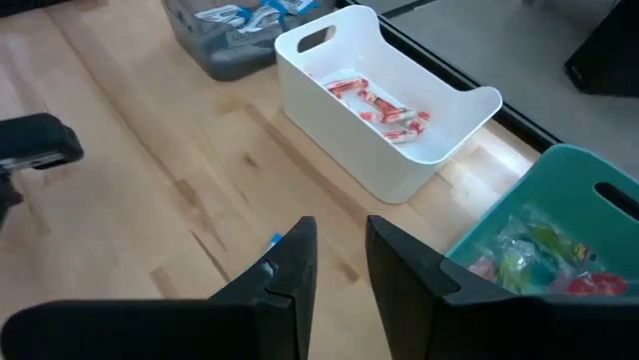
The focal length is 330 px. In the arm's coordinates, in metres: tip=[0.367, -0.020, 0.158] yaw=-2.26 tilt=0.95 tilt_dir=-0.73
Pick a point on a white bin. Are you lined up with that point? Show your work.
White bin: at (391, 168)
Going straight down, the gripper lands at: (316, 325)
Offset right in the image ~ 0.058 m
Offset up in the image ~ 0.111 m
Image right, in the arm's axes = (cos(yaw), sin(yaw)) = (cos(-2.26), sin(-2.26)) = (-0.636, -0.772)
Image up, in the arm's axes = (-sin(yaw), cos(yaw)) = (0.772, -0.636)
Move = offset right * image right + offset up * image up = 0.058 * (-0.636, -0.772) + 0.111 * (0.772, -0.636) = (0.049, -0.115) m
Goal = tip + move = (0.367, -0.020) + (0.049, -0.115) = (0.416, -0.135) m
Length of the move = sqrt(0.049**2 + (-0.115)**2) = 0.125 m
Lined up (within 0.02 m)? 0.125 >= 0.02, so no
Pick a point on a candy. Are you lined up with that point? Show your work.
Candy: at (409, 135)
Going straight down, the gripper lands at: (316, 325)
Offset right in the image ~ 0.100 m
Offset up in the image ~ 0.191 m
Image right, in the arm's axes = (cos(yaw), sin(yaw)) = (cos(-2.26), sin(-2.26)) = (-0.636, -0.772)
Image up, in the arm's axes = (-sin(yaw), cos(yaw)) = (0.772, -0.636)
Move = offset right * image right + offset up * image up = 0.100 * (-0.636, -0.772) + 0.191 * (0.772, -0.636) = (0.084, -0.199) m
Goal = tip + move = (0.367, -0.020) + (0.084, -0.199) = (0.451, -0.219) m
Length of the move = sqrt(0.084**2 + (-0.199)**2) = 0.216 m
Lined up (within 0.02 m)? 0.216 >= 0.02, so no
